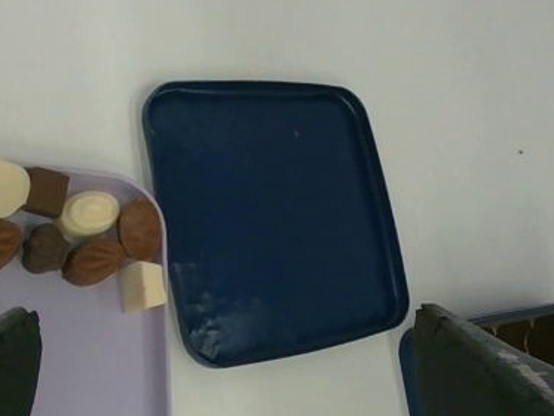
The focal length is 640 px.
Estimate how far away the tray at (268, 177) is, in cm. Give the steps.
Real size ≈ 19.0 cm
Edges: (250, 82), (301, 352)
Apparent size = √((301 - 250)² + (352 - 82)²) = 275 px
Distance from the camera = focal length × real size / apparent size = 640 × 19.0 / 275 = 44.2 cm
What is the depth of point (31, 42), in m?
0.38
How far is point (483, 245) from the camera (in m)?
0.55
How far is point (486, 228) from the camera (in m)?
0.55
